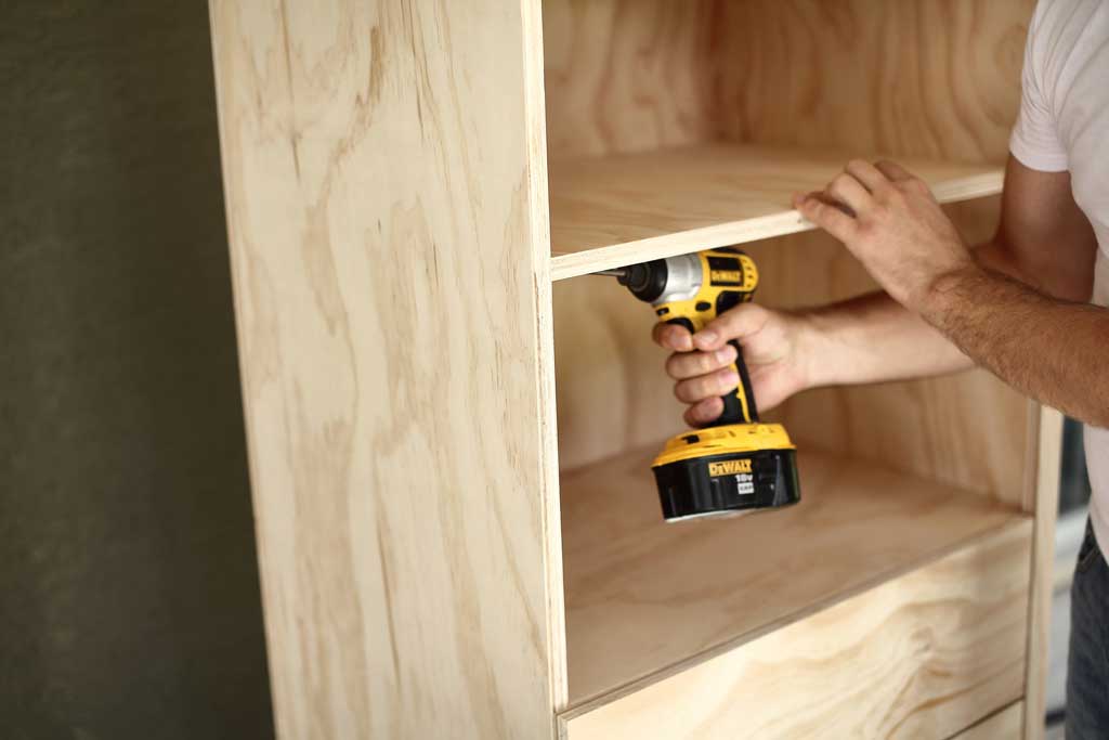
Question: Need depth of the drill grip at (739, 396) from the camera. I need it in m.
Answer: Close to 1.69 meters.

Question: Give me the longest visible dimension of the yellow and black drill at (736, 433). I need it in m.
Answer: I make the yellow and black drill at (736, 433) about 0.23 meters.

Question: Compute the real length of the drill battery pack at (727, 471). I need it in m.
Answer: Estimated 0.12 meters.

